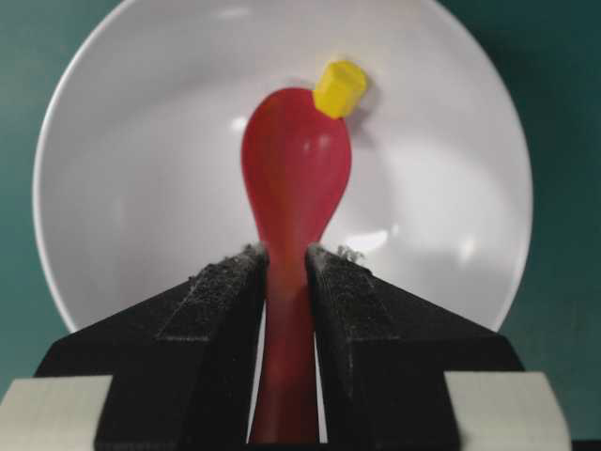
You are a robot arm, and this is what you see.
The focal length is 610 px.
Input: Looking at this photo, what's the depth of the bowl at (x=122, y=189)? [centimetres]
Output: Roughly 22.0 cm.
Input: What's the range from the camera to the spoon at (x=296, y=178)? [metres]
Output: Roughly 0.186 m.
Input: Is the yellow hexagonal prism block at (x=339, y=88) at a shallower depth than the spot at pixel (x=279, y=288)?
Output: No.
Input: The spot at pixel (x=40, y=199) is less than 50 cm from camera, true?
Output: Yes.
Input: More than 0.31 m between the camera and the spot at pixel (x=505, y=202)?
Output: No.
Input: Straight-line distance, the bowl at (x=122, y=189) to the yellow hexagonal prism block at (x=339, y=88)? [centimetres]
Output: Roughly 8.6 cm.
